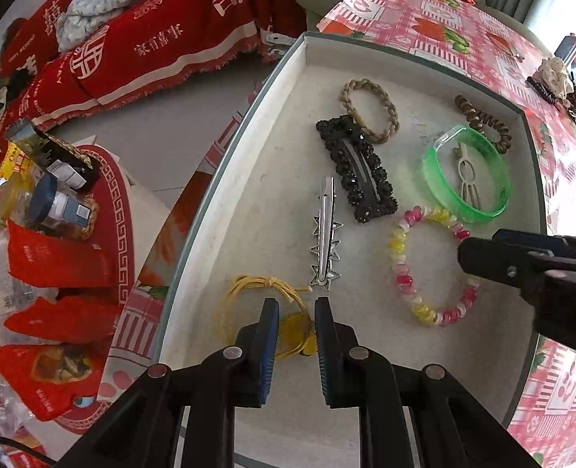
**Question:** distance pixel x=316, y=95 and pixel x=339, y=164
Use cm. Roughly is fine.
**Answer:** 7 centimeters

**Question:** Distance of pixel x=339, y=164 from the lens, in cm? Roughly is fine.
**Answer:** 15 centimeters

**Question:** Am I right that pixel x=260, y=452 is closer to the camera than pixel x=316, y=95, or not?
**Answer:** yep

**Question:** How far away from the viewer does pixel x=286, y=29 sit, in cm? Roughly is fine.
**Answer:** 63 centimeters

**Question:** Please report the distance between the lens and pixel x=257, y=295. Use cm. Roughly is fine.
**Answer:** 14 centimeters

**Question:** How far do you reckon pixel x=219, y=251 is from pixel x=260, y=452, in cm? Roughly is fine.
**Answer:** 13 centimeters

